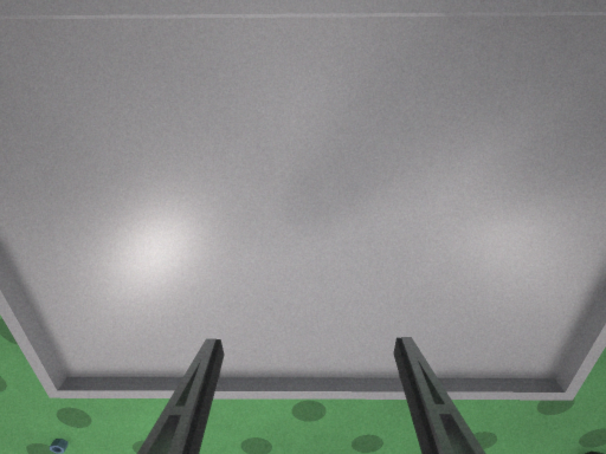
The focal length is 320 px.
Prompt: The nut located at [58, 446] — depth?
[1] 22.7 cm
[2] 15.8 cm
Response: [1]

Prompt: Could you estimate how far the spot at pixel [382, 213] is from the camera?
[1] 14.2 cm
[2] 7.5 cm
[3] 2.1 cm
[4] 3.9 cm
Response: [1]

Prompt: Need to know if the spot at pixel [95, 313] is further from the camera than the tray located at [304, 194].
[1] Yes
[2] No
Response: [1]

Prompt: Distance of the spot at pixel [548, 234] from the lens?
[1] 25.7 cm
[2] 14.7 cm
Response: [2]

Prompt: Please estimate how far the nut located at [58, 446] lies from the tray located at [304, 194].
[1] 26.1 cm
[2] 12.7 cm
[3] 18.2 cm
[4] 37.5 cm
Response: [1]

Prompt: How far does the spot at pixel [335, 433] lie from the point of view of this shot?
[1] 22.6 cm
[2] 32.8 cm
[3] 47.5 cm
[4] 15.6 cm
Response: [1]

